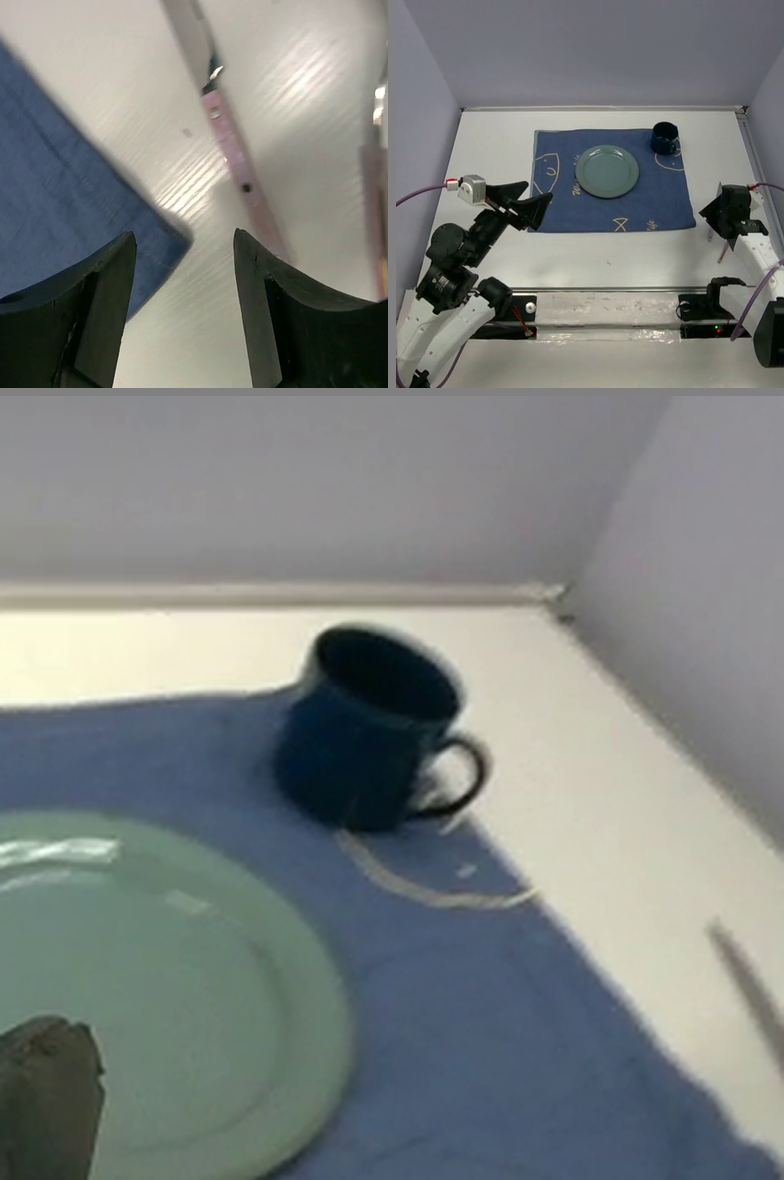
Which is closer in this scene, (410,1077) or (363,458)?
(410,1077)

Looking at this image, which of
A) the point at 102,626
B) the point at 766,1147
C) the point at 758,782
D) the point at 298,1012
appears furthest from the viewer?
the point at 758,782

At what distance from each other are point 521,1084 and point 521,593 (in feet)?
1.781

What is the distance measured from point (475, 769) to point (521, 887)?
0.073m

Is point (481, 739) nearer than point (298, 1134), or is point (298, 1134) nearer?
point (298, 1134)

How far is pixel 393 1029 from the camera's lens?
0.633m

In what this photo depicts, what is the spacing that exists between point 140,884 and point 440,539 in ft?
1.525

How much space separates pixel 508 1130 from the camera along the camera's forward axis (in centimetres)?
61.0

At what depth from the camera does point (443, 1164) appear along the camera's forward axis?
1.908 ft

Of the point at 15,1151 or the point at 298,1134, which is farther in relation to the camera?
the point at 298,1134

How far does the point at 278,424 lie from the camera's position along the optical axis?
2.814ft

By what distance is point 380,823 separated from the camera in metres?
0.749

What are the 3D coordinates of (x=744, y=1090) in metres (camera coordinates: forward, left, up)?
(0.697, -0.193, -0.165)

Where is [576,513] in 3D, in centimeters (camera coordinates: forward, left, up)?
(107.5, -15.0, 22.1)

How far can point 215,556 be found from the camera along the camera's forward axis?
90.5cm

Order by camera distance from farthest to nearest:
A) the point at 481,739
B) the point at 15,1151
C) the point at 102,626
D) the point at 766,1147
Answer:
the point at 481,739 > the point at 102,626 > the point at 766,1147 > the point at 15,1151

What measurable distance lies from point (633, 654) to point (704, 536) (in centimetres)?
11.6

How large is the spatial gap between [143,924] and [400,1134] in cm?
15.3

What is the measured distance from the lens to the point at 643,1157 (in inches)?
24.62

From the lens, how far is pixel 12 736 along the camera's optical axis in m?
0.679

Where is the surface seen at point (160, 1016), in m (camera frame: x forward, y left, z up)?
(0.582, 0.100, -0.100)

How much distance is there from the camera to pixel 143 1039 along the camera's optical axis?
22.37 inches

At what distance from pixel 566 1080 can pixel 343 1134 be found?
133mm
